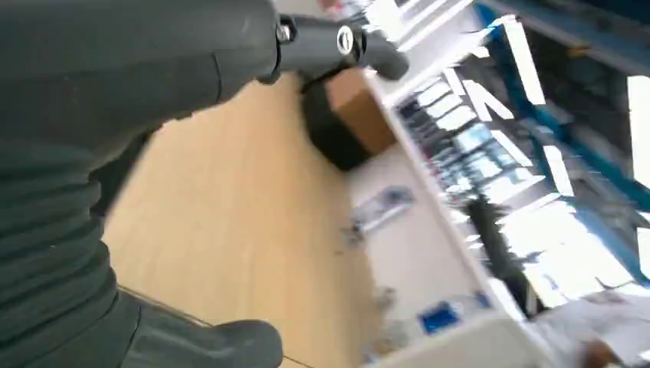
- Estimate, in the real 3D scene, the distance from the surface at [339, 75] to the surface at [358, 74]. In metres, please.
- About 0.096 m.
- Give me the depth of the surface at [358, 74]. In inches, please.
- About 38.5 in.
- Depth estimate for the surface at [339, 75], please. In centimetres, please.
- About 105.3 cm.
